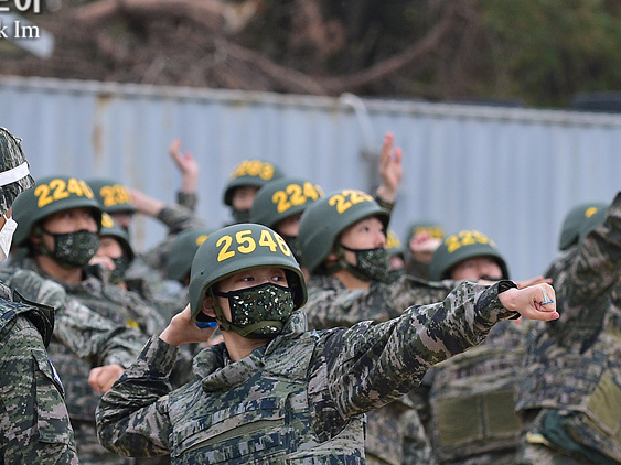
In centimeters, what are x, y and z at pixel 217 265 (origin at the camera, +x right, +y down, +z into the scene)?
(-27, 10, 846)

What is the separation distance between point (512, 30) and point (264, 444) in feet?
107

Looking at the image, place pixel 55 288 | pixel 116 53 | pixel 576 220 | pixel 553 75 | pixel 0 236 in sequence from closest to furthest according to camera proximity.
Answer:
pixel 0 236 → pixel 55 288 → pixel 576 220 → pixel 116 53 → pixel 553 75

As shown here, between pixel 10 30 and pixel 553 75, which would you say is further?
pixel 553 75

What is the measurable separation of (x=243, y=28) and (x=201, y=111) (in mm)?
19178

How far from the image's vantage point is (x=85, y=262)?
1266 centimetres

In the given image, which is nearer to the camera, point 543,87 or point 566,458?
point 566,458

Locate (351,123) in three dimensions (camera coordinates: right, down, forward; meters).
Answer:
(0.34, -0.89, 23.55)

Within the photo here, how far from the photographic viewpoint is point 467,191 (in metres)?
25.3

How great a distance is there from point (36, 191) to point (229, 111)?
32.2 ft

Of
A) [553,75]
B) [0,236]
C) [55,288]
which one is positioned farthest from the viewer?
[553,75]

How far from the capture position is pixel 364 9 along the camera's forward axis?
45.4 meters

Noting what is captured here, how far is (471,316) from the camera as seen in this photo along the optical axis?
7.22m

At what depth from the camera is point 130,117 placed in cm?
2141

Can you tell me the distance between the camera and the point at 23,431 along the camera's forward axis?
24.7ft

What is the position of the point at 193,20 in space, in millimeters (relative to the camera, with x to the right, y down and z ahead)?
(-1475, -2678, 36119)

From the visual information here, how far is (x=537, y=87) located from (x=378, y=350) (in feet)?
123

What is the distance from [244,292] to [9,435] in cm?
120

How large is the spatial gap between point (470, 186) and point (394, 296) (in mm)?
12601

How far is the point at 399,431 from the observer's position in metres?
12.0

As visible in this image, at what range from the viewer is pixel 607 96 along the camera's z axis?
97.9 ft

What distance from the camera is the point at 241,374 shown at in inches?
330

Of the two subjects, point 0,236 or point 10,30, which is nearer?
point 0,236
